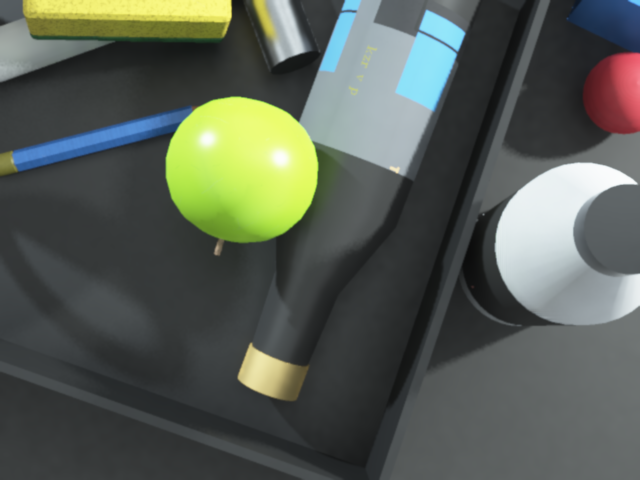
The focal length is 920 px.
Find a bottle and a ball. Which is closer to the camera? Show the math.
Bottle: at (558, 250), depth ≈ 32.5 cm
Ball: at (614, 93), depth ≈ 43.6 cm
Depths: 32.5 < 43.6
Closer: bottle
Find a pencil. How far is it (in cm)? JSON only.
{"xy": [93, 141], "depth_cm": 45.6}
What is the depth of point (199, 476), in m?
0.45
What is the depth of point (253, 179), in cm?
35.9
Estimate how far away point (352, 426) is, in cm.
45.3
